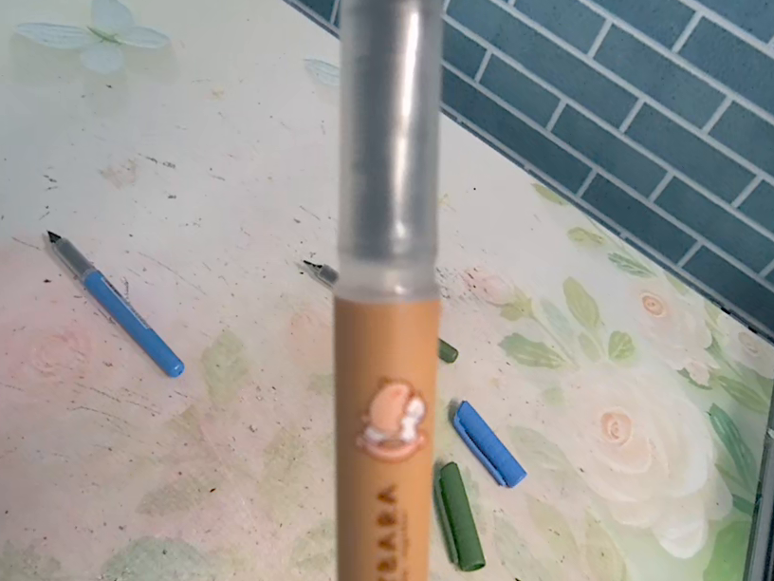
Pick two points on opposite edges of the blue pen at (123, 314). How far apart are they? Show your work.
Actual span ≈ 12.3 cm
Edge pixels: (48, 231), (178, 376)
Apparent span = √((178 - 48)² + (376 - 231)²) = 195 px
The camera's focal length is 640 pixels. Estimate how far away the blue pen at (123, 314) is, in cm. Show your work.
Distance from the camera = focal length × actual span / apparent span = 640 × 12.3 / 195 = 40.4 cm
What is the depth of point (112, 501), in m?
0.318
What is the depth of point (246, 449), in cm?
35.6
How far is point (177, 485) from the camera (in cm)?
33.3
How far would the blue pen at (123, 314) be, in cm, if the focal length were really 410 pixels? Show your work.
Distance from the camera = focal length × actual span / apparent span = 410 × 12.3 / 195 = 25.9 cm
